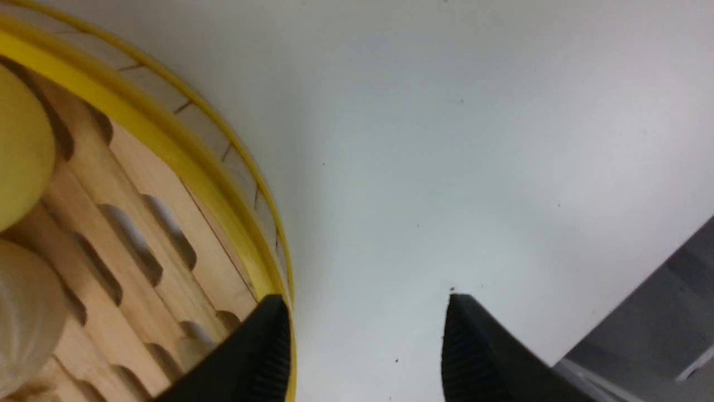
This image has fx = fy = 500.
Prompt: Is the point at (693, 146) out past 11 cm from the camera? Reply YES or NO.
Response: YES

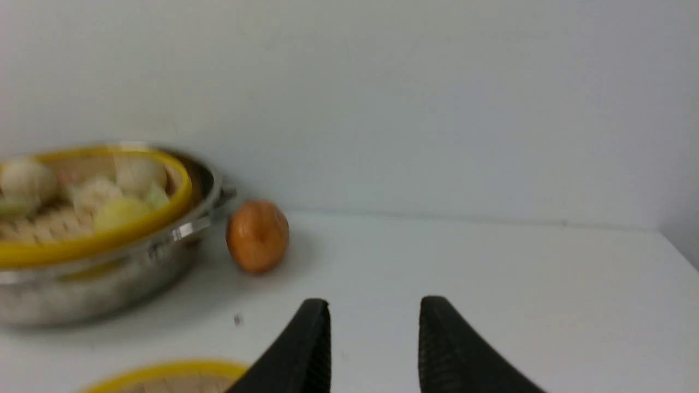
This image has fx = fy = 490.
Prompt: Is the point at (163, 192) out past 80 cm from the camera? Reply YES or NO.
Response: NO

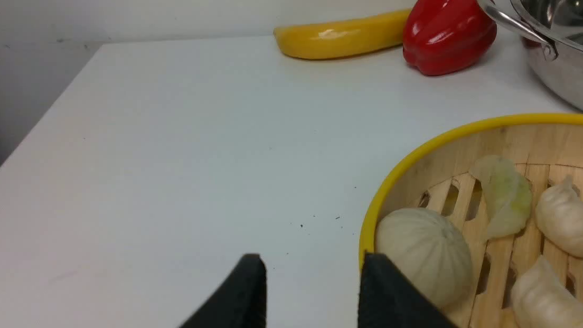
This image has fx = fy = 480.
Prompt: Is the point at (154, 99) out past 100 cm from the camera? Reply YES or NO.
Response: NO

